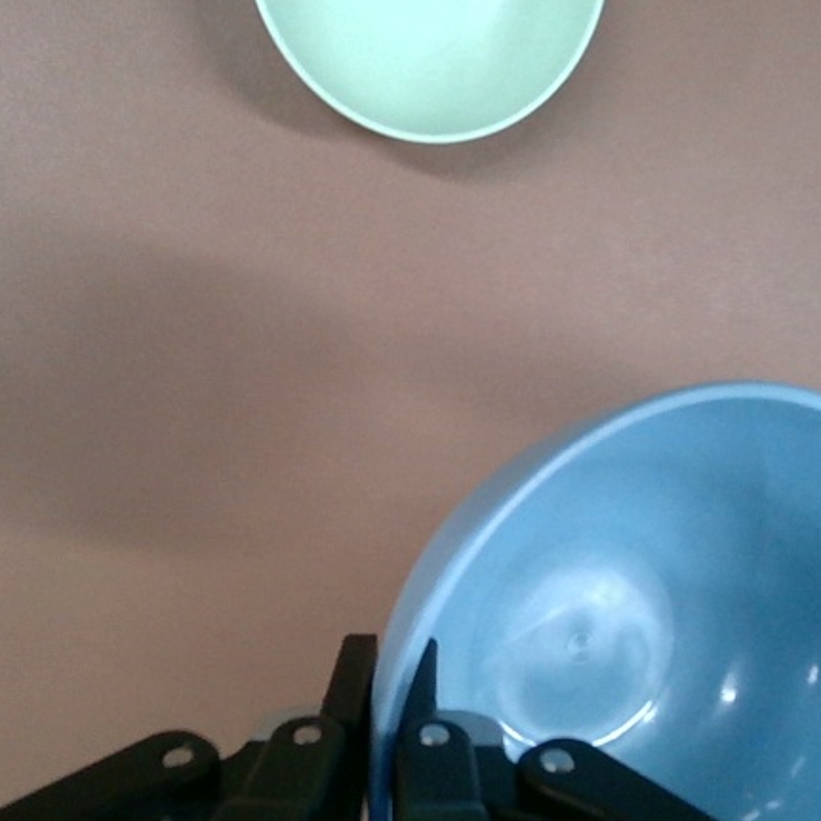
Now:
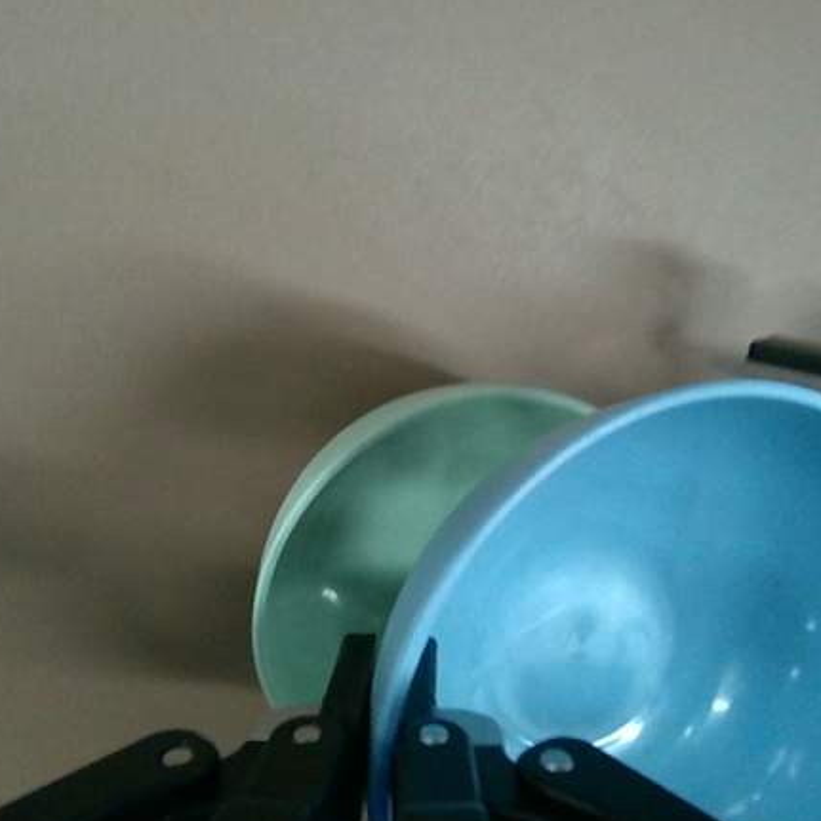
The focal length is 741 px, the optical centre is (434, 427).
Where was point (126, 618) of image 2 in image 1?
hidden
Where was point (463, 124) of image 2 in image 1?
hidden
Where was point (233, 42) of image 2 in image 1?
hidden
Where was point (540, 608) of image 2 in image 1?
moved
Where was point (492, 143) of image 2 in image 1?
hidden
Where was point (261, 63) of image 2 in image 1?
hidden
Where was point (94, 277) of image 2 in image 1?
hidden
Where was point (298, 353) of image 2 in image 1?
hidden
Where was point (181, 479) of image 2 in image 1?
hidden
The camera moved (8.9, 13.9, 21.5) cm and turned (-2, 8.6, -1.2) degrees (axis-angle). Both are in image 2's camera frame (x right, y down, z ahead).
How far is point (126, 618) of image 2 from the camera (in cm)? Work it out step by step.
In image 1: hidden, so can't triangulate
Depth by eye ≈ 24.6 cm
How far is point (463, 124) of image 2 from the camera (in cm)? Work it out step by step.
In image 1: hidden, so can't triangulate
Depth by eye ≈ 23.2 cm
